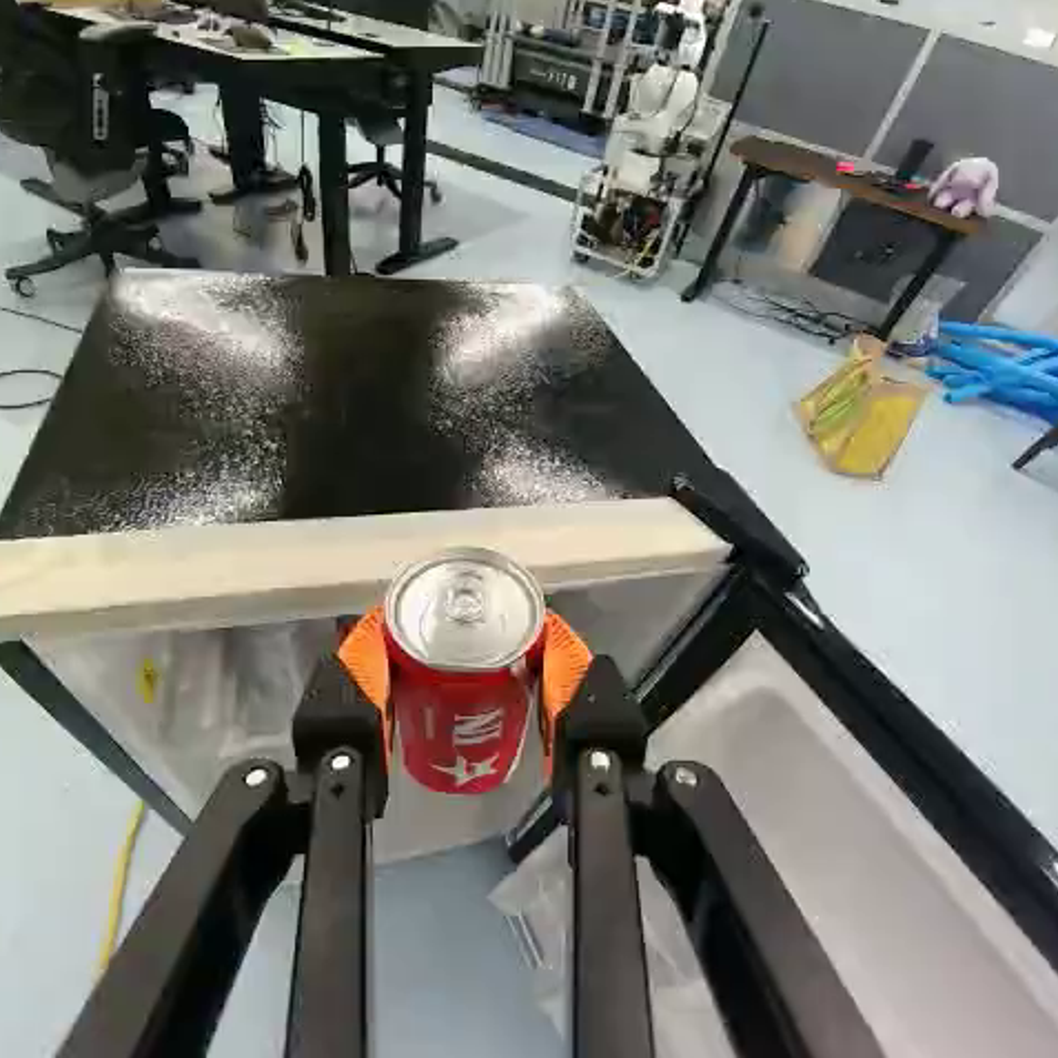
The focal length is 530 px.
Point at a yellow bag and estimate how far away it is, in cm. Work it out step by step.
Position in the image: (857, 415)
Opposite edges: (828, 379), (899, 445)
Size in the image = sqrt((899 - 828)**2 + (445 - 379)**2) = 97 px
Physical size ~ 36.2 cm
Depth = focal length * physical size / size in the image = 530 * 36.2 / 97 = 197.8 cm
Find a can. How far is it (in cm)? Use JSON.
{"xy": [462, 613], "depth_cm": 18.0}
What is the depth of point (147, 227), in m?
2.111
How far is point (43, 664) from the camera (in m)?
0.286
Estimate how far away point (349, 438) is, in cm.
37.1
